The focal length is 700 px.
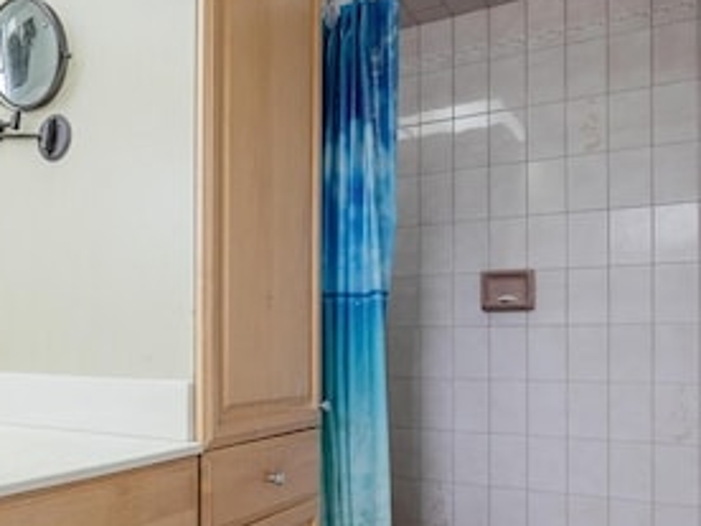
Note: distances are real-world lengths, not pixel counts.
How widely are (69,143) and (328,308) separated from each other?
0.76m

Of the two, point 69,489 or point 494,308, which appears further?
point 494,308

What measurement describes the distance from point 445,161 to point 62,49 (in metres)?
1.49

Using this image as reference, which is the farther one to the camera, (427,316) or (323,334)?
(427,316)

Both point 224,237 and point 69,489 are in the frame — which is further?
point 224,237

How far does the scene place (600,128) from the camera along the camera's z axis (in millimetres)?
2394

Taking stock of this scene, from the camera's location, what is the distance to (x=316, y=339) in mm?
1594

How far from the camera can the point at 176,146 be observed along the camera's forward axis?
1241mm

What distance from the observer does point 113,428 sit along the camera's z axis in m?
1.21

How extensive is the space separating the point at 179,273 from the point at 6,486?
515 mm

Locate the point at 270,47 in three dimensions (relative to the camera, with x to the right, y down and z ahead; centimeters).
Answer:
(-17, -43, 146)

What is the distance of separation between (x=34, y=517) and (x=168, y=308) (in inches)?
18.4

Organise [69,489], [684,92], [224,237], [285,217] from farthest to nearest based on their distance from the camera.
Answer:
[684,92], [285,217], [224,237], [69,489]

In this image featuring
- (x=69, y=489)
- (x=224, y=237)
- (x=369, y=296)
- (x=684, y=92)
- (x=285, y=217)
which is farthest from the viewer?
(x=684, y=92)

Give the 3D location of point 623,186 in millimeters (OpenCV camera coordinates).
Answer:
(818, -217, 2342)

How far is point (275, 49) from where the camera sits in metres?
1.48

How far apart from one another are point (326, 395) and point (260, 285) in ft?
1.78

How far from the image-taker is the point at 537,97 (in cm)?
248

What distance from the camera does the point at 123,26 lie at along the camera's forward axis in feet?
4.35

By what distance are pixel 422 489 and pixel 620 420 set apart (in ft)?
2.24

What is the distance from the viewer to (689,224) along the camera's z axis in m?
2.26

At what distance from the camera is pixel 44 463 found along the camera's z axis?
0.91m

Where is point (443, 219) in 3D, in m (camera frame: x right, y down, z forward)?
(0.30, -0.14, 2.55)
